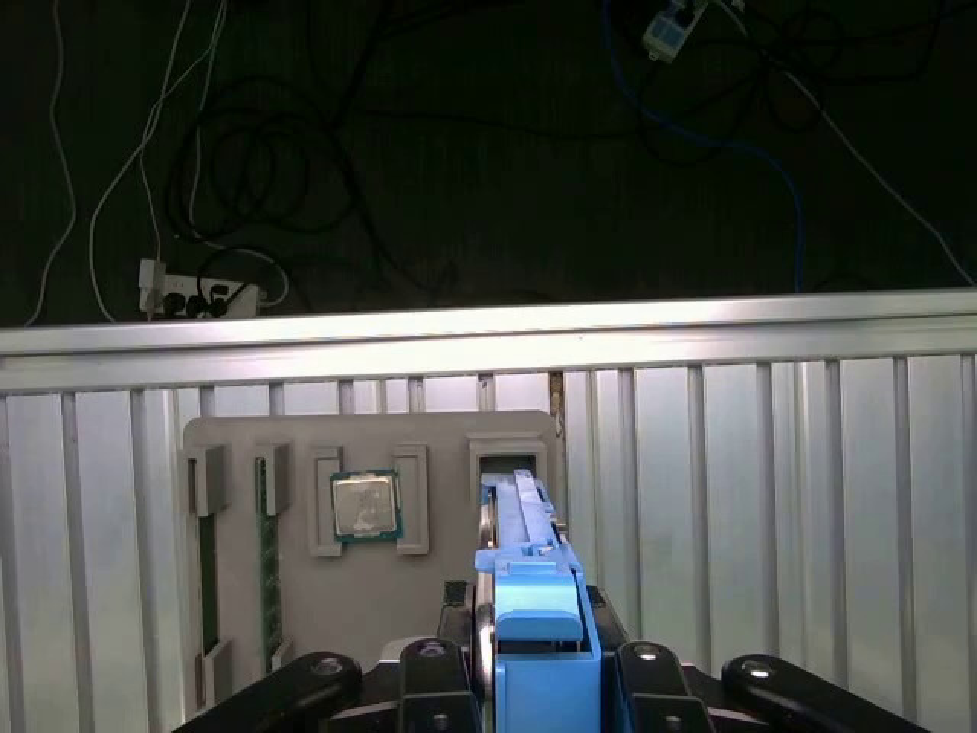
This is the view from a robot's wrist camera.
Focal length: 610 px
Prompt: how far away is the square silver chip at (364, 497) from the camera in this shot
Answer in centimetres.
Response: 32.4 cm

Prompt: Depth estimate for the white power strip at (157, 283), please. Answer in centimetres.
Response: 114.8 cm

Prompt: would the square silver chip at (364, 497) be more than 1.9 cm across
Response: yes

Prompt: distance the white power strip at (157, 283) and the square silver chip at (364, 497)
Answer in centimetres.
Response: 102.9 cm

